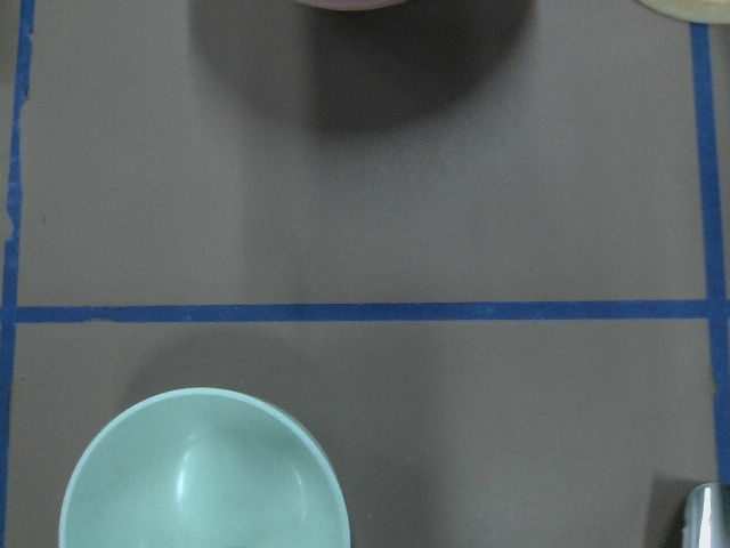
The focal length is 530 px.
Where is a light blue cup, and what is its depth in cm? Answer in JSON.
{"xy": [199, 467], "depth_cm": 29.0}
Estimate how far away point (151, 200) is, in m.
0.311
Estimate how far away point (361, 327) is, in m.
0.294
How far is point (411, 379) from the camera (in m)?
0.290
